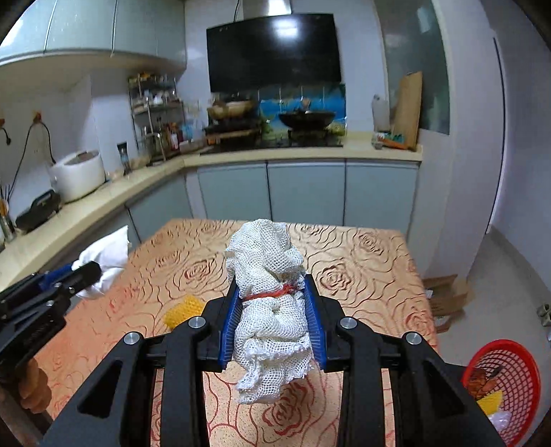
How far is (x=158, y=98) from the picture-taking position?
1.089 m

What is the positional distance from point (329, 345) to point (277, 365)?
0.033 meters

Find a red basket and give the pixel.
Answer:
(517, 372)

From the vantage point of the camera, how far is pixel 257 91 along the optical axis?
4.323ft

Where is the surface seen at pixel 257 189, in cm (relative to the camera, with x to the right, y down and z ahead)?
(-8.6, -16.9, 106.7)

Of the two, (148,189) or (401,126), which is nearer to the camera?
(148,189)

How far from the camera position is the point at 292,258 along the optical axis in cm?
11.4

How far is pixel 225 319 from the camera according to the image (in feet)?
0.263

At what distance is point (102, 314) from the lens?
29.8 centimetres

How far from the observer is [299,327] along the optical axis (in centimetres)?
9.4

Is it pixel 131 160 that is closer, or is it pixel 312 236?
pixel 312 236

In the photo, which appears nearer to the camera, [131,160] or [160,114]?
[131,160]

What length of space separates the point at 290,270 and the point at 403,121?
46.88 inches

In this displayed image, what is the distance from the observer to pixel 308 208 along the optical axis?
1075mm

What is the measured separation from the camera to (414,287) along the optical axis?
31.5 centimetres

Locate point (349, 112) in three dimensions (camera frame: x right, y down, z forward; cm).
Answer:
(50.6, -76.2, 130.8)

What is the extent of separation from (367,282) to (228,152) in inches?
36.63

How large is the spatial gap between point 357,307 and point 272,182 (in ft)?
2.688

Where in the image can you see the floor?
[506,272]
